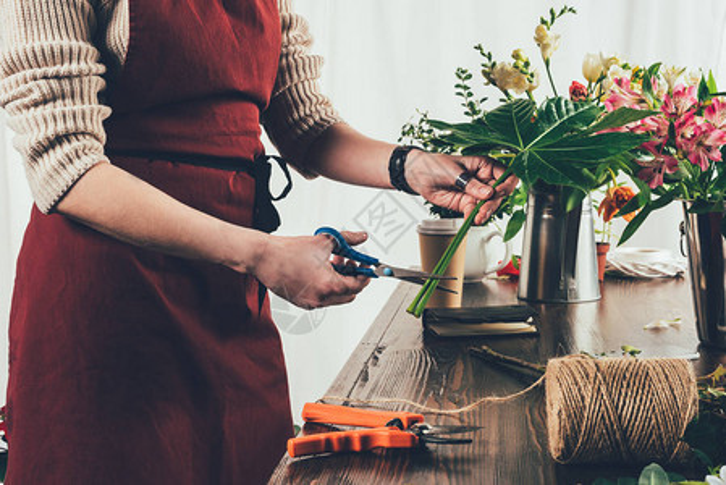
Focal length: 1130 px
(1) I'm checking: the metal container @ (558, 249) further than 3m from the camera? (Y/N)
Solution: N
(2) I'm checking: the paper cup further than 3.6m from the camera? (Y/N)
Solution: N
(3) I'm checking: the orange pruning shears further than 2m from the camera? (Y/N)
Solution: N
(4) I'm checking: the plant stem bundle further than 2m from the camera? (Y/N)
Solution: N
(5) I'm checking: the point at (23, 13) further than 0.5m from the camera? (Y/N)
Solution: Y
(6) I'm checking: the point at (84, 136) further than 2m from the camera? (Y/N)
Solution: N
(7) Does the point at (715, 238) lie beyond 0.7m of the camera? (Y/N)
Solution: Y
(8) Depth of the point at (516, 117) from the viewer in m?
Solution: 1.23m
